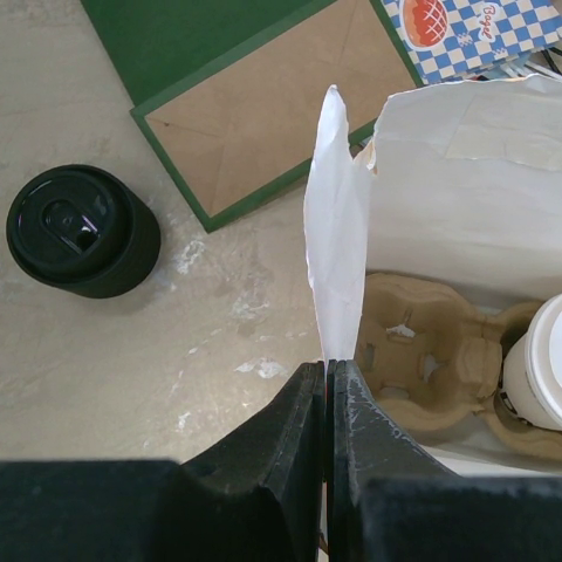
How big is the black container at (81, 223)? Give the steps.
True span ≈ 8.5 cm
Edge pixels: (38, 279), (128, 188)
Apparent span = √((128 − 38)² + (279 − 188)²) = 128 px
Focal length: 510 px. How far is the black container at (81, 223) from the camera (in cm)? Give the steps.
Distance = focal length × true span ÷ apparent span = 510 × 8.5 ÷ 128 = 33.9 cm
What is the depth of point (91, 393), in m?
0.376
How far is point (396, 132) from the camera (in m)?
0.172
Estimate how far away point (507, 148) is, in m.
0.183
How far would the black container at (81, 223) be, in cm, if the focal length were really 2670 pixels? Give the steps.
Distance = focal length × true span ÷ apparent span = 2670 × 8.5 ÷ 128 = 177.3 cm
